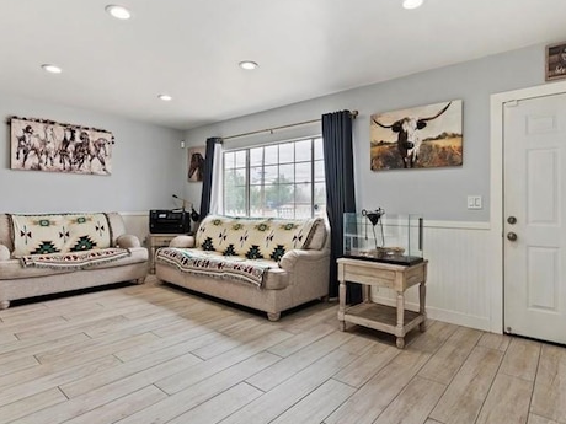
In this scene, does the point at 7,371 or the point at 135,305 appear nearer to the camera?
the point at 7,371

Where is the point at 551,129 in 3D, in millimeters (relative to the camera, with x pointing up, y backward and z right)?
(618, -2515, 2020)

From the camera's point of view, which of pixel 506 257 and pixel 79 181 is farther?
pixel 79 181

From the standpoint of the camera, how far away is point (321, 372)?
214cm

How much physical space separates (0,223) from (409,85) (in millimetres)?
4626

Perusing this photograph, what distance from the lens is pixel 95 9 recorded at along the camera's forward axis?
2.22 m

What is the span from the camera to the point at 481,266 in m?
2.83

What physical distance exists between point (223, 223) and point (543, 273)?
3452 millimetres

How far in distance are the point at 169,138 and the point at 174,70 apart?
2.54m

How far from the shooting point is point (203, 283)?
3701 mm

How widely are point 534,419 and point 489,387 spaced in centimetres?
29

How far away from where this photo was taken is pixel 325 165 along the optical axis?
3723 mm

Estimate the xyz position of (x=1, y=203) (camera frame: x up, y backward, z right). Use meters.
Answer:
(0.10, -4.11, -3.32)

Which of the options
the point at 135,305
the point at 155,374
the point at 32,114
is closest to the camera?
the point at 155,374

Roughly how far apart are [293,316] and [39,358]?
1959 mm

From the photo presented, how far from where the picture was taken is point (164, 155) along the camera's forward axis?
556cm

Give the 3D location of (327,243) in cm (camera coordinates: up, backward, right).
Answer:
(-35, -371, 50)

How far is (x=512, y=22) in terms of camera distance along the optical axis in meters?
2.28

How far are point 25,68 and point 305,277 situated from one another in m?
3.30

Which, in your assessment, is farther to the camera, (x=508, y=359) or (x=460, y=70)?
(x=460, y=70)

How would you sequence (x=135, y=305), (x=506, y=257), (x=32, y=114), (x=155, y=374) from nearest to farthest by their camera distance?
(x=155, y=374) → (x=506, y=257) → (x=135, y=305) → (x=32, y=114)

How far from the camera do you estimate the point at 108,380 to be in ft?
6.70

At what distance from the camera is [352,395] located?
1892 millimetres
